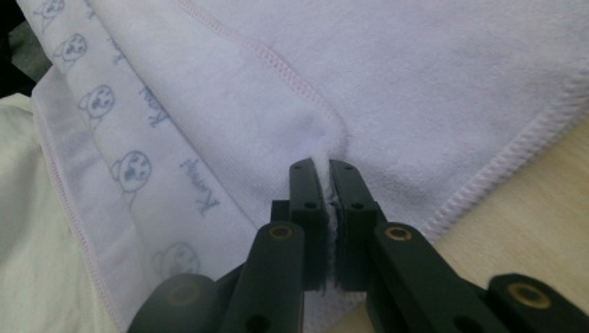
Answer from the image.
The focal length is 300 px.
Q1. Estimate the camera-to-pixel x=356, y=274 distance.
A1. 7.8 centimetres, roughly.

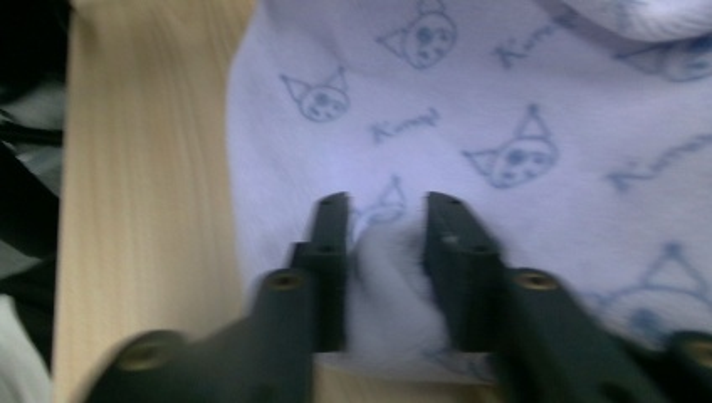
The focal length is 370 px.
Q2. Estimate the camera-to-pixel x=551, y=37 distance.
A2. 11.6 centimetres, roughly.

